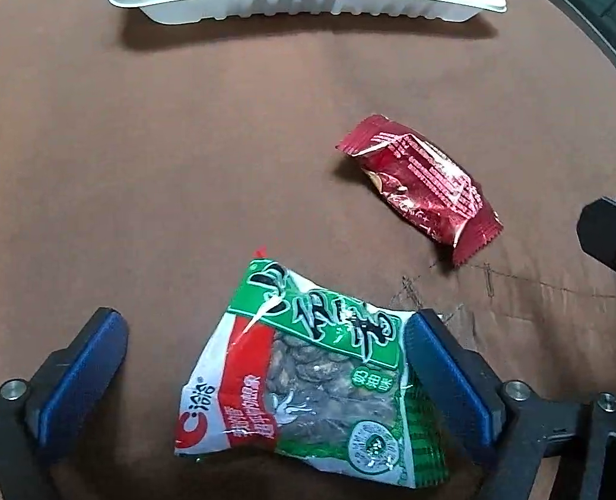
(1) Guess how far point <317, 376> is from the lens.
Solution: 0.105m
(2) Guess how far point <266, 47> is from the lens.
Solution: 0.179m
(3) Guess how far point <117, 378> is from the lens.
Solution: 0.107m
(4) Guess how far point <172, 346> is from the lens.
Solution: 0.115m
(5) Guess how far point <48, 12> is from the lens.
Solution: 0.187m
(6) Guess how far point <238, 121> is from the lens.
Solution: 0.155m
